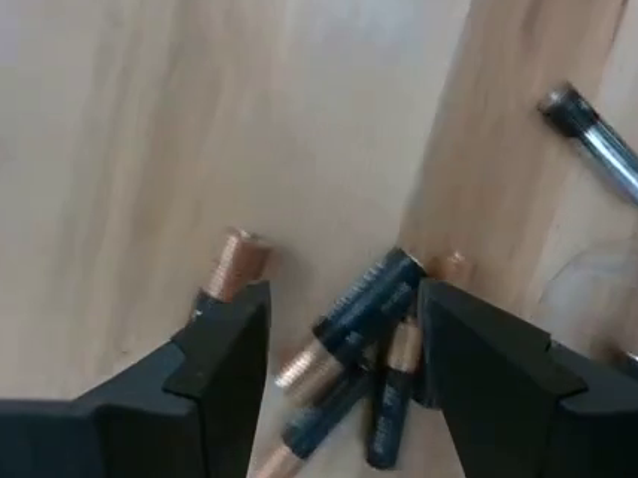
Query: wrist view, how much up or down to line the jaws with the dark battery at (391, 399)? Answer in a sentence.
Result: From the hand camera's perspective, the dark battery at (391, 399) is offset from the gripper centerline by 3.6 cm down.
Query: Please tell me how far I should go up or down in the gripper frame to center on the copper-tipped battery at (371, 306). Answer in a sentence.
Result: To line the gripper up with the copper-tipped battery at (371, 306) in its own frame, it must move 0.9 cm down.
Query: Determine the axial distance between the fingertips and the copper-tipped battery at (371, 306). Answer in a sentence.
Result: The gripper's remaining advance to be level with the copper-tipped battery at (371, 306) is 1.4 cm.
Query: Horizontally speaking, is the dark battery at (391, 399) right of the tool tip? Write 1 for yes and 0 for no.
Result: 1
